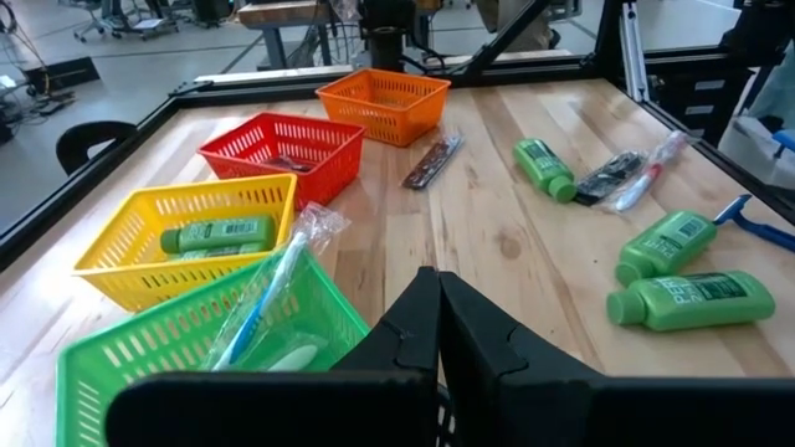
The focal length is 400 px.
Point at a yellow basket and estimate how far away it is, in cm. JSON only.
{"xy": [131, 278], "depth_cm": 31.2}
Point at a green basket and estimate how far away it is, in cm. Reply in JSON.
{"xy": [158, 343], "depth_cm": 27.3}
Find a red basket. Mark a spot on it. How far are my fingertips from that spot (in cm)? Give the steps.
Where the fingertips would meet: at (437, 298), depth ≈ 11.0 cm
Red basket: at (318, 142), depth ≈ 52.8 cm
Forward = object depth - fingertip depth = 52.8 - 11.0 = 41.8 cm
Right of the fingertips ≈ -11.7 cm
Down from the fingertips ≈ -13.2 cm
Straight-line distance = √(forward² + right² + down²) = √(41.8² + (-11.7)² + (-13.2)²) = 45.4 cm
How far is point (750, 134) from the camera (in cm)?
273.2
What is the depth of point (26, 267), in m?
0.415
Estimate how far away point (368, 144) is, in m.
0.578
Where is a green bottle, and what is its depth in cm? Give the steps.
Location: (668, 303)
Opposite edges: (687, 276), (692, 327)
Apparent span = √((692 - 687)² + (327 - 276)²) = 51 px
Physical span ≈ 3.6 cm
Distance from the camera = focal length × physical span / apparent span = 400 × 3.6 / 51 = 28.2 cm
